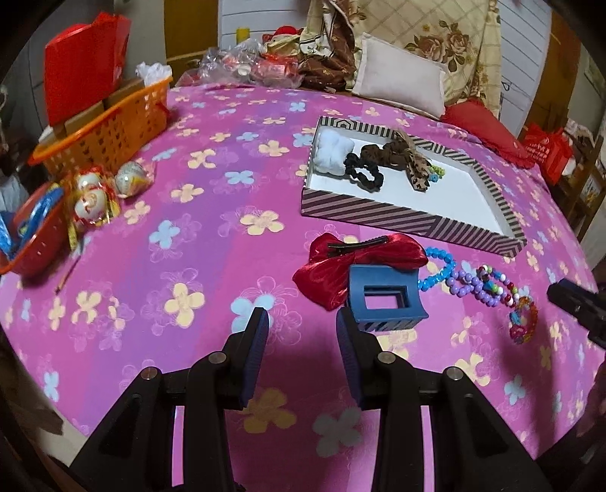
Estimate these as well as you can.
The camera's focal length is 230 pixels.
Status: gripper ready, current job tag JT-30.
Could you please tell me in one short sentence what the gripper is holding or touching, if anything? The gripper does not appear to be holding anything.
Tell me the distance between the camera and the red satin bow at (327,277). I need it in centimeters. Digits only. 18
Need depth of the point at (390,228) from the camera. I need it in centimeters. Digits only. 24
What's the depth to the pink flowered bedspread at (171,235) in centimeters? Digits only. 22
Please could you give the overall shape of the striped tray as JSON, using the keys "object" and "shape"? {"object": "striped tray", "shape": "rectangular"}
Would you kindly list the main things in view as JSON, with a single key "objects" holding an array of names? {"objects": ["gripper", "flowered cover", "striped tray", "scrunchies", "bow", "blue plastic object", "beaded bracelets", "orange basket", "pillow", "red bag"]}
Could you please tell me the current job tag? JT-30
